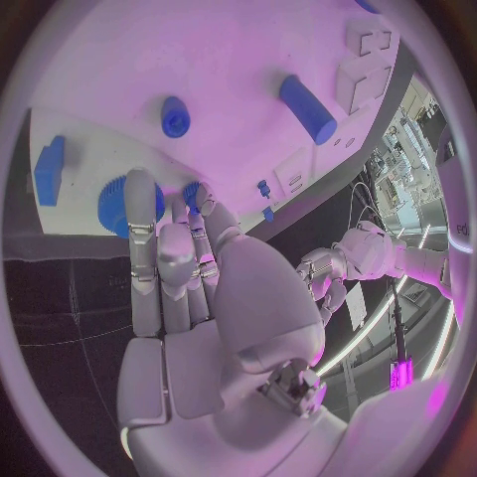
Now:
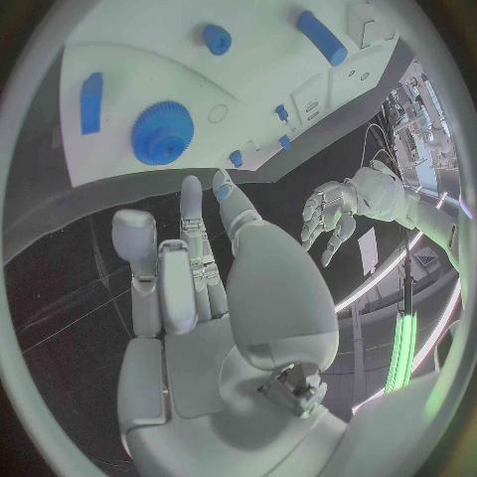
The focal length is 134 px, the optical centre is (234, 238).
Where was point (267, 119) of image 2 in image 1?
[248, 194]
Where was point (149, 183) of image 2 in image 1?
[120, 246]
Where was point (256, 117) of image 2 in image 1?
[236, 193]
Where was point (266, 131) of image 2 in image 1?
[247, 205]
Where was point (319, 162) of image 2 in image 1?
[303, 227]
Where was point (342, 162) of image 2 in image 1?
[325, 225]
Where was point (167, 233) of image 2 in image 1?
hidden
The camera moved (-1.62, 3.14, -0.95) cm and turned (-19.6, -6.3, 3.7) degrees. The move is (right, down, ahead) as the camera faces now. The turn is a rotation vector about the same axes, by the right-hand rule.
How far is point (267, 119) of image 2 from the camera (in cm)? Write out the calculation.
Match in image 1: (248, 194)
Lens distortion: too large to triangulate
Depth by eye ≈ 17.5 cm
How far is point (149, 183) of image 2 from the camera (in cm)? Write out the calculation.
Match in image 1: (120, 246)
Lens distortion: too large to triangulate
Depth by eye ≈ 17.0 cm
